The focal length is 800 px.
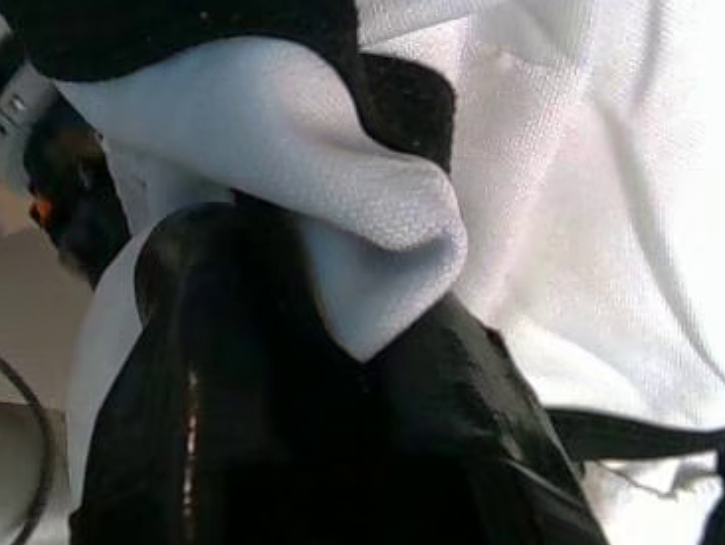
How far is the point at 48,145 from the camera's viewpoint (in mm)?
226

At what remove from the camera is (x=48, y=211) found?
0.23 m

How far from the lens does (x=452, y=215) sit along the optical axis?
0.211ft

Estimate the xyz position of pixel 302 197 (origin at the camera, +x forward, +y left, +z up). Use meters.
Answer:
(0.061, 0.005, 0.006)

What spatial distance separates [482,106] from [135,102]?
3.6 cm

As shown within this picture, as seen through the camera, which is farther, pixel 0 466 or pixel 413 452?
pixel 0 466

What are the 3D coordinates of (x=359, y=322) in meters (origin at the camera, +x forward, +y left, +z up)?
(0.064, 0.000, -0.004)

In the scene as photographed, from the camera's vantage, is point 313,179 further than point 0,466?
No

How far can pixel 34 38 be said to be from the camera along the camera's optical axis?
6.8cm

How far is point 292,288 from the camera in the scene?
0.07 metres

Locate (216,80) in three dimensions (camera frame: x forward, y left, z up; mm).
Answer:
(62, 12, 15)

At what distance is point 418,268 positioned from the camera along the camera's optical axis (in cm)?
6.3

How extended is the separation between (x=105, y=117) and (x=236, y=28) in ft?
0.06

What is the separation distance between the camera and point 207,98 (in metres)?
0.06

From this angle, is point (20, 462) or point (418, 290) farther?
point (20, 462)

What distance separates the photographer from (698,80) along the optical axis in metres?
0.10

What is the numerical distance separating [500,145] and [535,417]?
34 millimetres

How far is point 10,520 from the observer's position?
0.979 feet

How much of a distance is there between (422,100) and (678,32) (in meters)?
0.04

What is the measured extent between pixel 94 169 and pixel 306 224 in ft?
0.56

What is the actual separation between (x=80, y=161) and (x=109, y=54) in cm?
16.7
